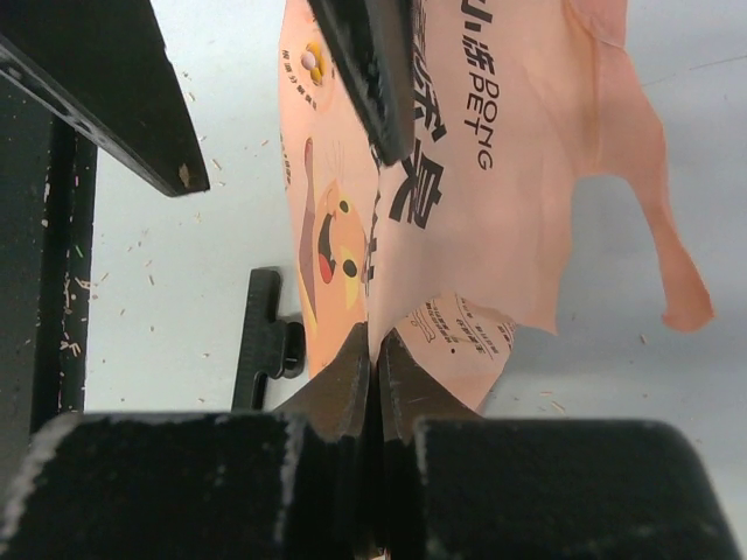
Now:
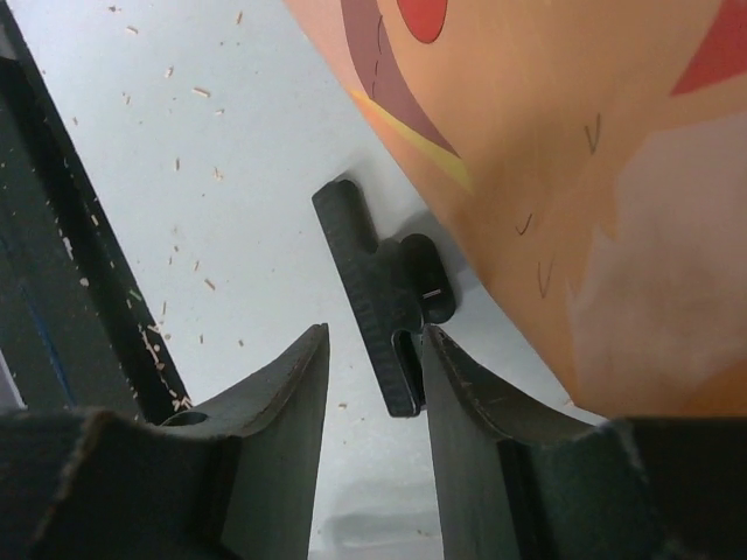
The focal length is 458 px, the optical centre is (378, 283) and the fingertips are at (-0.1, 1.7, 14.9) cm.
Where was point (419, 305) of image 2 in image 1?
[282, 362]
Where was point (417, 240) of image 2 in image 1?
[297, 328]
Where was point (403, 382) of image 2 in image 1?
[249, 401]
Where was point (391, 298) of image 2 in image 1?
[268, 352]
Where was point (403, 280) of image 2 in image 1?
[279, 346]
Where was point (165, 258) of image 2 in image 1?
[126, 245]
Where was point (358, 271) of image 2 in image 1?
[257, 327]
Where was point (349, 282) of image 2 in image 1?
[247, 330]
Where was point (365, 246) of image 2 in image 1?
[268, 316]
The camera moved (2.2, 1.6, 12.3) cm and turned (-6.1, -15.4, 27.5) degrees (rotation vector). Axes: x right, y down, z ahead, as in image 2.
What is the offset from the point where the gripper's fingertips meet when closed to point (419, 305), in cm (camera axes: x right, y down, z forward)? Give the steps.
In image 1: (282, 362)
Lens distortion: small
With the camera's turn undone = (282, 362) rotated by (6.1, 15.4, -27.5) degrees = (437, 319)
Parallax in x = 437 - 419 = 18 px
Pixels from centre = 437 - 378 = 59 px
Depth = (focal length * move right - pixels from centre * move ahead) / parallax = (458 * 2.2 - 59 * 12.3) / 18 = (1007.6 - 725.7) / 18 = 281.9 / 18 = 15.7 cm
Right of the camera = (x - centre x) * depth / focal length = (419 - 378) * 15.7 / 458 = 1.4 cm
Down from the camera = (y - centre y) * depth / focal length = (305 - 283) * 15.7 / 458 = 0.8 cm
Offset = (right, down, depth) - fingertips = (1.4, 0.8, 15.7) - (-0.1, 1.7, 14.9) = (1.5, -0.9, 0.8) cm
Between the fingers? maybe
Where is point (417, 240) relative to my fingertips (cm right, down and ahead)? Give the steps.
In image 1: (297, 328)
Lens distortion: small
With the camera's turn undone = (297, 328) rotated by (6.1, 15.4, -27.5) degrees = (435, 283)
Parallax in y = 283 - 240 = 43 px
Pixels from centre = 283 - 283 = 0 px
Depth = (focal length * move down - pixels from centre * move ahead) / parallax = (458 * 1.6 - 0 * 12.3) / 43 = (732.8 - 0) / 43 = 732.8 / 43 = 17.0 cm
Right of the camera = (x - centre x) * depth / focal length = (417 - 378) * 17.0 / 458 = 1.4 cm
Down from the camera = (y - centre y) * depth / focal length = (240 - 283) * 17.0 / 458 = -1.6 cm
Offset = (right, down, depth) - fingertips = (1.4, -1.6, 17.0) - (-0.1, 1.7, 14.9) = (1.5, -3.3, 2.1) cm
Between the fingers? no
